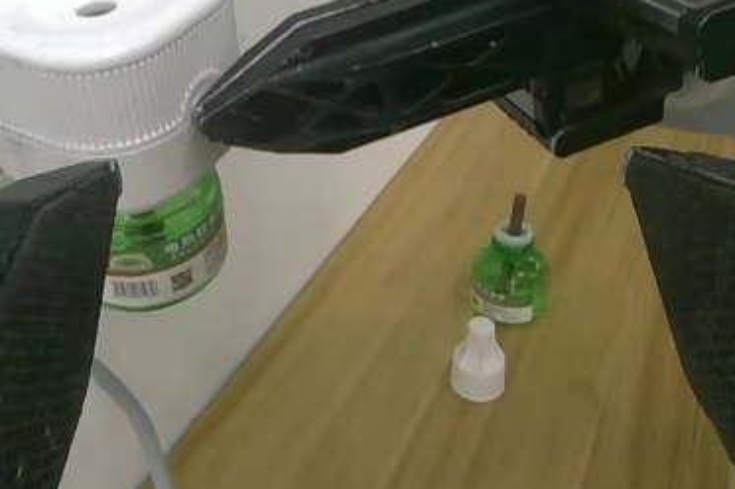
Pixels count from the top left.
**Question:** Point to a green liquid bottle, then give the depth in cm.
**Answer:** column 172, row 233, 17 centimetres

